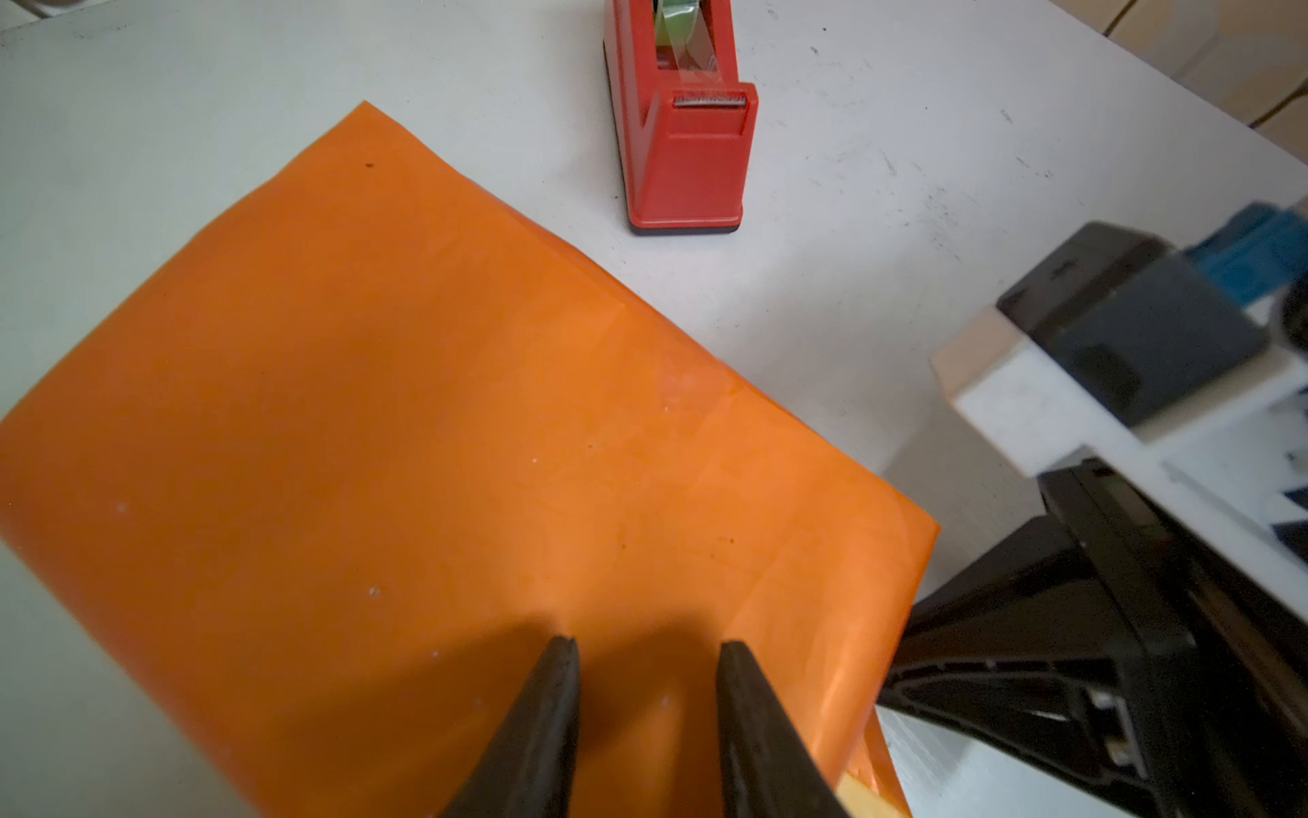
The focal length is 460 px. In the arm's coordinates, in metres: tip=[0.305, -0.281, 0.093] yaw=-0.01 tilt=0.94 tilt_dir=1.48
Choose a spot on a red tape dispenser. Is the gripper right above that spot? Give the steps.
Red tape dispenser: pixel (678, 135)
Where the gripper would land: (648, 672)
Error right in the image ≈ 0.017 m
Error up in the image ≈ 0.192 m
Image right, in the arm's axes = (cos(yaw), sin(yaw)) = (cos(-0.01), sin(-0.01)) = (1.000, -0.010)
Image up, in the arm's axes = (-sin(yaw), cos(yaw)) = (0.010, 1.000)
Move = error right * image right + error up * image up = 0.017 * (1.000, -0.010) + 0.192 * (0.010, 1.000) = (0.019, 0.192) m
Target = tip + move = (0.305, -0.281) + (0.019, 0.192) = (0.324, -0.089) m
Distance to move = sqrt(0.019^2 + 0.192^2) = 0.193 m
Lined up (within 0.02 m)? 0.193 >= 0.02, so no
